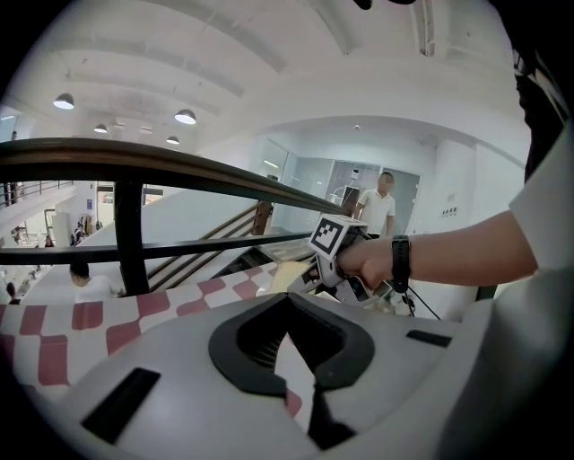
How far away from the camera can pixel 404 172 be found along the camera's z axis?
2.404 m

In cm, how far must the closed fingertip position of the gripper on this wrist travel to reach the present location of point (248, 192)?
36.7

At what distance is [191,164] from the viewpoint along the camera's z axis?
0.252 metres

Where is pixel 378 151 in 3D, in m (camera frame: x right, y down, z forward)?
(2.139, -1.830, 2.582)

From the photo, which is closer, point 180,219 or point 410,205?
point 180,219

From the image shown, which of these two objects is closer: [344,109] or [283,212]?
[344,109]

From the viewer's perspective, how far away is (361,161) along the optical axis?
294.3cm

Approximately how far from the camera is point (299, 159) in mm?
4103

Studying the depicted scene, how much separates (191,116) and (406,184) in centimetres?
508.9

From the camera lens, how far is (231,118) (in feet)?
10.104

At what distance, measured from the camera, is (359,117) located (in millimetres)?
1237

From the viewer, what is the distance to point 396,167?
2475mm

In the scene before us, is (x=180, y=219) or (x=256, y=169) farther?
(x=256, y=169)

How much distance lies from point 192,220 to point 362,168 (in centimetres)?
376.2

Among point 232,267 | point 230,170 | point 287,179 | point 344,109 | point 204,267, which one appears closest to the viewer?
point 230,170

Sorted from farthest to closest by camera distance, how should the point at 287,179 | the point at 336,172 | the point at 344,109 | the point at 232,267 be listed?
the point at 287,179, the point at 336,172, the point at 232,267, the point at 344,109

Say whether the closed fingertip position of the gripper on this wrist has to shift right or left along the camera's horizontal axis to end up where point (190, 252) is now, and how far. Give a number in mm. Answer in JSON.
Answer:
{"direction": "left", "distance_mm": 306}

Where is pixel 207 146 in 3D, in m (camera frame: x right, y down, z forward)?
(-2.959, -3.057, 4.160)

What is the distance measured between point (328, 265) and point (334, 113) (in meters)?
2.024

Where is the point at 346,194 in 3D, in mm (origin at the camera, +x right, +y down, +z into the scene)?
(682, -396, 1456)

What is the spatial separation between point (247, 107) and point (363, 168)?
3271 mm

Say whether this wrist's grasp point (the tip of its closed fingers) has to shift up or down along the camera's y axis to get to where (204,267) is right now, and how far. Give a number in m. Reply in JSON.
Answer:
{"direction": "down", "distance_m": 0.542}

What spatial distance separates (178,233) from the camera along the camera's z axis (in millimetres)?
1525

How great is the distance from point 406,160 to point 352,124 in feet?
6.595

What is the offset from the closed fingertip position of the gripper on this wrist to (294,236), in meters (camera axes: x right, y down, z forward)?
(0.035, -0.009, 0.664)

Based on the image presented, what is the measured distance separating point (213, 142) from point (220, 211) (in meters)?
3.622

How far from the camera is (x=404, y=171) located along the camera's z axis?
2.382m
